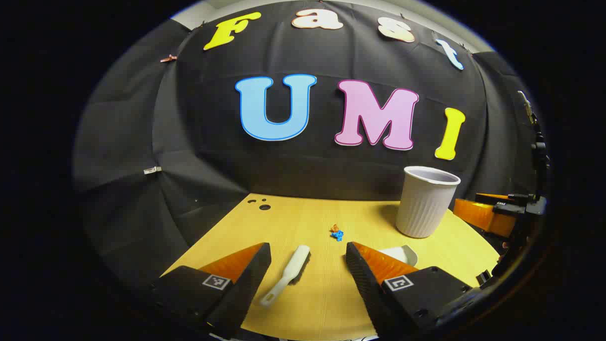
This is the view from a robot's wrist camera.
What's the distance from my viewpoint to pixel 335,127 (mm)? Leave out the unit.
576
Tell me the distance from the viewpoint to pixel 261,125. Measure in mm. Leave out the unit.
590
Depth comparison between pixel 298,63 and pixel 395,174: which is farther?
pixel 395,174
Tell me how far into the scene pixel 376,66 sits, measured from the camera. Measure in mm. Leave out the unit.
442
Is it pixel 360,69 or pixel 326,267 that's closer to the camera?
pixel 326,267
